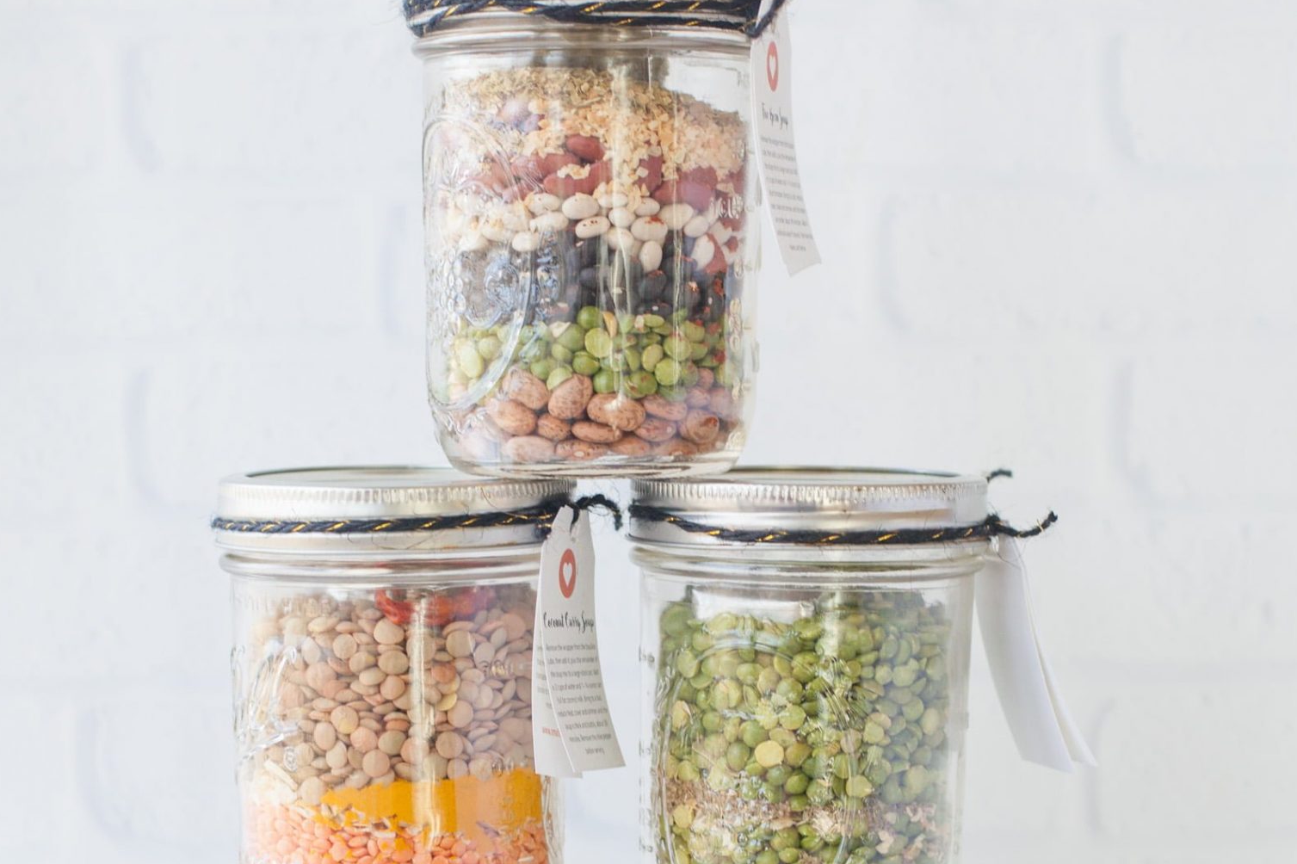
What would you say the width of the black and gold twine @ [847, 535] is (centimeters)? Around 0.3 centimetres, I'd say.
